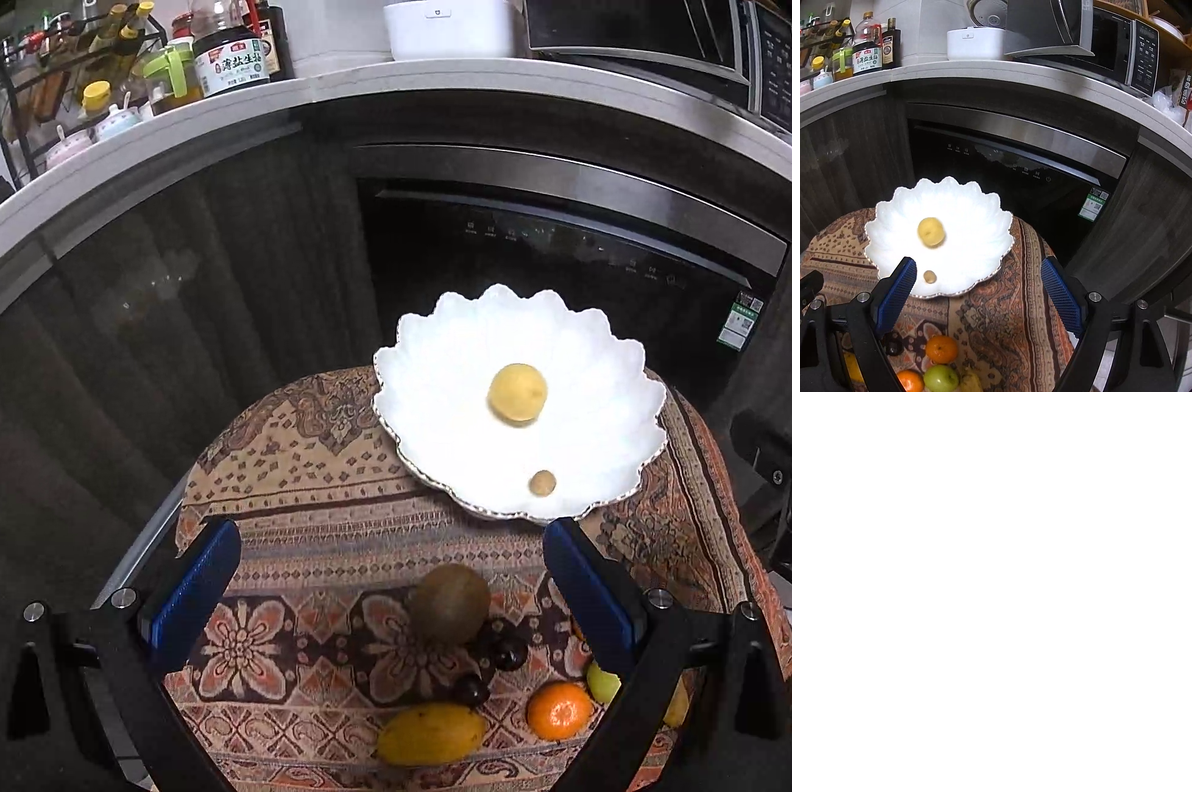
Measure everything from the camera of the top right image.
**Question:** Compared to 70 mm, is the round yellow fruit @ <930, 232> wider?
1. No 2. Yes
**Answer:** 1.

